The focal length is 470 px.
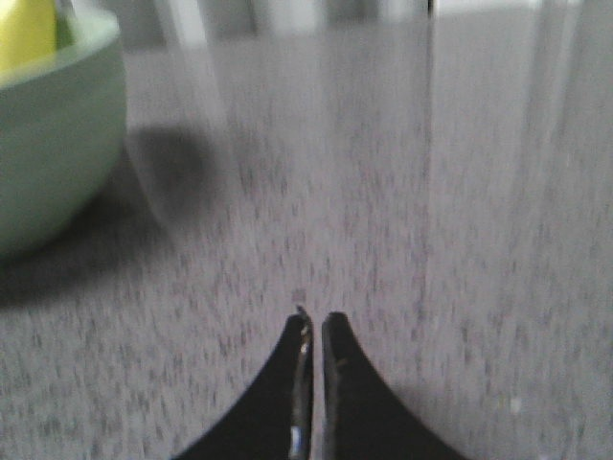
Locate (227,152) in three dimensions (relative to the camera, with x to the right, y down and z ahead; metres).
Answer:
(-0.057, -0.046, 0.320)

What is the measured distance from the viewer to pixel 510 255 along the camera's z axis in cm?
20.2

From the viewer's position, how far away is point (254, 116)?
371mm

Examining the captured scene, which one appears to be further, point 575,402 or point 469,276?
point 469,276

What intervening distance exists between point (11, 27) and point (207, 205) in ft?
0.491

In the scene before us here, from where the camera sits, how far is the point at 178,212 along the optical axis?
263 mm

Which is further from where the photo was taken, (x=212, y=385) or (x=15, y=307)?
(x=15, y=307)

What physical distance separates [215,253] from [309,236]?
0.046 m

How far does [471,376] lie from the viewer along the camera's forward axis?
15.5cm

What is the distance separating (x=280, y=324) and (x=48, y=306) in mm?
107

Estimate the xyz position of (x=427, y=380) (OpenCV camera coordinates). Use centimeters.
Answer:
(3.9, 5.3, 15.6)

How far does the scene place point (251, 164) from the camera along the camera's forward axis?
0.987 ft

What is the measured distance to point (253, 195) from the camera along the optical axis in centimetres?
26.9

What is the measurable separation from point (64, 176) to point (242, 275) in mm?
89

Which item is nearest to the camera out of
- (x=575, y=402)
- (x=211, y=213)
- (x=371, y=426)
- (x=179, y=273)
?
(x=371, y=426)

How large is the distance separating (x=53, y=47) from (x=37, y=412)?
0.224 m

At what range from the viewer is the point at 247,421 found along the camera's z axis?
71 millimetres

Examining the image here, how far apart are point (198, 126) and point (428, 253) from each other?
228mm

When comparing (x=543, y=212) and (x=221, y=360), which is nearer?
(x=221, y=360)

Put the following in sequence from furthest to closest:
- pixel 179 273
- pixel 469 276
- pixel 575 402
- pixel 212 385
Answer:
pixel 179 273 > pixel 469 276 > pixel 212 385 > pixel 575 402

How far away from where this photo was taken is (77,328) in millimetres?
195

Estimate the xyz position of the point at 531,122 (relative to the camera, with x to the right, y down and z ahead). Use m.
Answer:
(0.143, -0.063, 0.305)

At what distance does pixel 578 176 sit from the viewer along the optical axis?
0.245 meters
